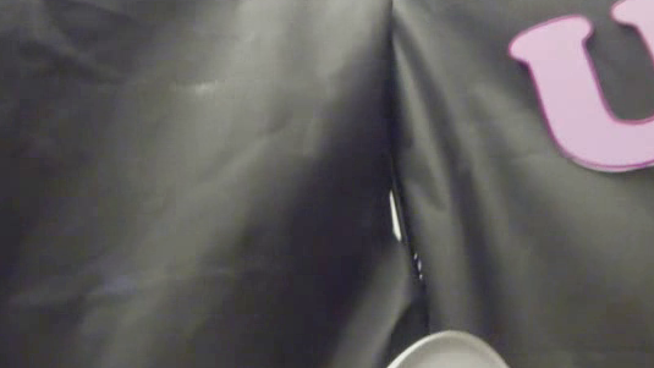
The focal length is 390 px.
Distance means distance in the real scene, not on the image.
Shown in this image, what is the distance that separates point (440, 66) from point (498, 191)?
311mm

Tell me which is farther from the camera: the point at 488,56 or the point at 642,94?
the point at 488,56

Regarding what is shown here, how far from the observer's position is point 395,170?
65.3cm

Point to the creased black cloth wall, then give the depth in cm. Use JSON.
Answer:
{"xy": [98, 132], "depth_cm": 37.4}

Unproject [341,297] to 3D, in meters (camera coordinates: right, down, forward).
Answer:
(0.014, 0.153, 0.450)

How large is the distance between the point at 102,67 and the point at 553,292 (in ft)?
2.249

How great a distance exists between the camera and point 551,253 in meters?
0.476

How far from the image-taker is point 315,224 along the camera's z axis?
46.8cm

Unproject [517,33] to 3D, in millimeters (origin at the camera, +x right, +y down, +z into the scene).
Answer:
(321, -318, 594)

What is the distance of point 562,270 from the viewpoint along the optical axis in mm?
459

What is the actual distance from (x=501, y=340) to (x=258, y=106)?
0.506m

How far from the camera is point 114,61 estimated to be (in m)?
0.422

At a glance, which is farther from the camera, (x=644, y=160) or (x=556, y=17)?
(x=556, y=17)

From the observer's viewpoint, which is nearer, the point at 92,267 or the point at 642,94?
the point at 92,267

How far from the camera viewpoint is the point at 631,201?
1.357ft

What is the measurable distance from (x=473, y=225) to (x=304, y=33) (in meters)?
0.462

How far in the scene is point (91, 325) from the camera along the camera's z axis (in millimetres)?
282

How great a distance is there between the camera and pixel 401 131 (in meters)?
0.683
